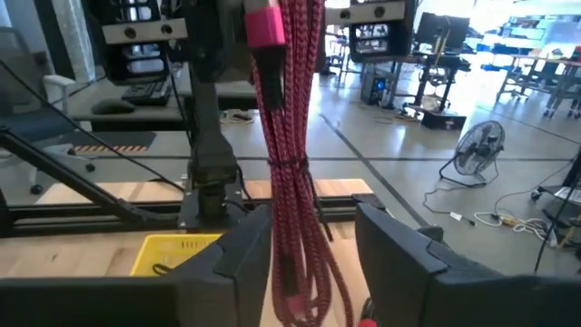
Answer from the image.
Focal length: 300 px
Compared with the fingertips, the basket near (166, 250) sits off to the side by 20.6 cm left.
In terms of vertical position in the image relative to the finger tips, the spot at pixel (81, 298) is further down.
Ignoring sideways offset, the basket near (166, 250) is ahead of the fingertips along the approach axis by 29.9 cm.
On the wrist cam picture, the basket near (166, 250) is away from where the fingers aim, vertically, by 23.9 cm down.
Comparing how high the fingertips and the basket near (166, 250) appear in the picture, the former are higher.
